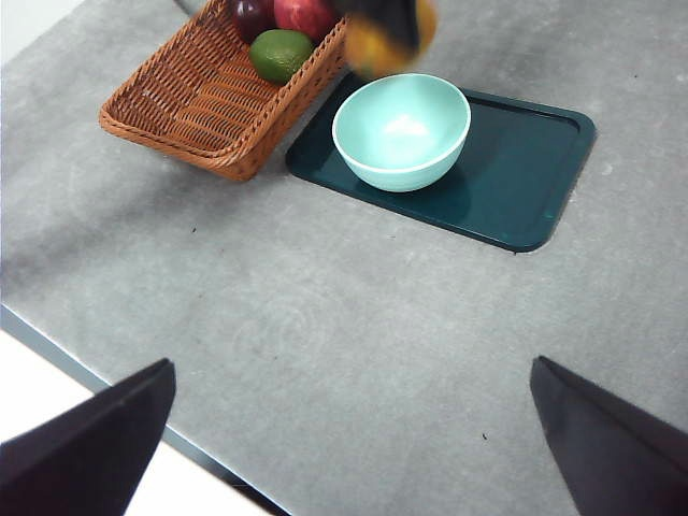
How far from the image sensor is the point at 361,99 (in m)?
0.449

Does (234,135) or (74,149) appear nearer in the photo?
(234,135)

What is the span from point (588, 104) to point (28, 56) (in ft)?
2.475

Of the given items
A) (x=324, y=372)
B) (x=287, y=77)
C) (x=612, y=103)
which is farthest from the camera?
(x=287, y=77)

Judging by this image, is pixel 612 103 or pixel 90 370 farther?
pixel 612 103

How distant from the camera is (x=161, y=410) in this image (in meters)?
0.116

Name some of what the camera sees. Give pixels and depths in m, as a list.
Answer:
- orange fruit [378, 44]: 0.314 m
- bowl [400, 129]: 0.471 m
- plate [516, 183]: 0.431 m

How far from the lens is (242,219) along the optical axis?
470 millimetres

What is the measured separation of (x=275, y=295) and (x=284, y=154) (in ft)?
0.547

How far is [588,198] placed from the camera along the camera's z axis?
41.4 centimetres

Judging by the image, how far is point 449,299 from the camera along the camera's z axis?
38.8 cm

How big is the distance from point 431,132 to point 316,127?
128 mm

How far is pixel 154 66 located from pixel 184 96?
1.77 inches

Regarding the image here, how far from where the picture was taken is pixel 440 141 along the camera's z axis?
45.3 centimetres

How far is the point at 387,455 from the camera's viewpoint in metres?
0.335

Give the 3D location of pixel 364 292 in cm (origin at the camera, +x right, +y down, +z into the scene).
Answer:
(1.0, 3.0, 40.5)

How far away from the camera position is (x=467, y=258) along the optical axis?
405mm

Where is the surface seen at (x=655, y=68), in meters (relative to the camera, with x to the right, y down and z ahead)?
(0.297, -0.185, 0.477)
